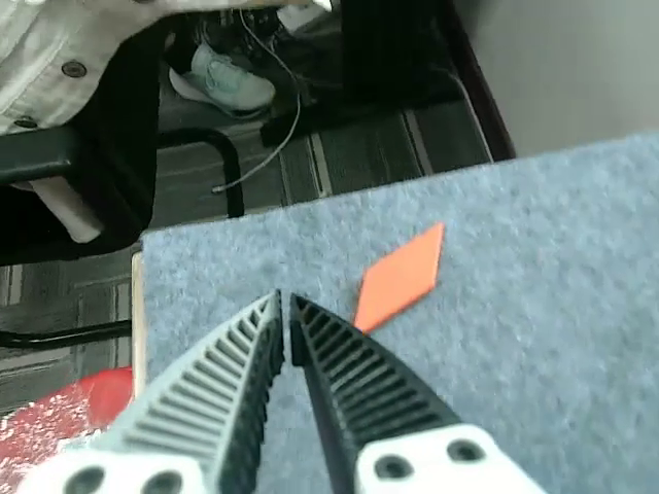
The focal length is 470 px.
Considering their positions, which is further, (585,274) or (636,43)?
(636,43)

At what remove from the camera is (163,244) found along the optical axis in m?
0.316

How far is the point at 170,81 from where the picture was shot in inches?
53.01

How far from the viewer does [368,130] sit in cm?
128.8

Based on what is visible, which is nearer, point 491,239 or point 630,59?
point 491,239

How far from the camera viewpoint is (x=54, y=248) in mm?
684

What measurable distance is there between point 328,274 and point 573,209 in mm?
168

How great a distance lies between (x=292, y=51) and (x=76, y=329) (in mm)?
949

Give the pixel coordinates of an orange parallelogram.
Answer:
[402, 278]

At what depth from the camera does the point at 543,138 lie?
1.022 m

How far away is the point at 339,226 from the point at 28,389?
1172 mm

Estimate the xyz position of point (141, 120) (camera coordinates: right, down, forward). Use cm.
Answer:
(-27.1, -18.4, 70.6)

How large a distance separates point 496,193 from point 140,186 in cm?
54.3

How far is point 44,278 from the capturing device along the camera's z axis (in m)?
1.243

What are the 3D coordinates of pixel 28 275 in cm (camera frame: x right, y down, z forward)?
(-77.8, 8.5, 124.6)

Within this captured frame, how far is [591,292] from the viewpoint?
299 millimetres

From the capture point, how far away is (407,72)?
1318 mm

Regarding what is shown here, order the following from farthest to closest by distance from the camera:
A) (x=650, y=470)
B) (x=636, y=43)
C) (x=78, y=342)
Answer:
(x=78, y=342)
(x=636, y=43)
(x=650, y=470)
